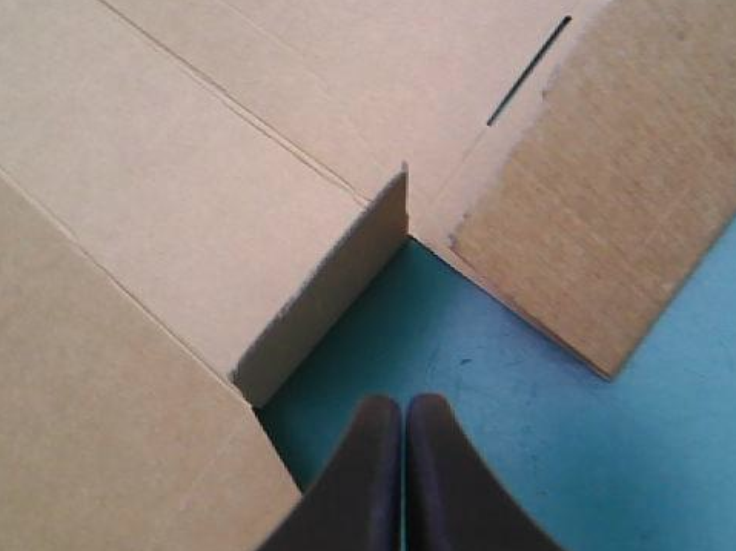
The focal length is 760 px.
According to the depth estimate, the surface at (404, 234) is 0.330 m from the camera.
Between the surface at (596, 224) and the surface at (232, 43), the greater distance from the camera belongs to the surface at (232, 43).
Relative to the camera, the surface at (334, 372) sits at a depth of 0.334 m.
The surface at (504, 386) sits 0.312 m from the camera.
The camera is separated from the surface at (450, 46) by 0.349 m.
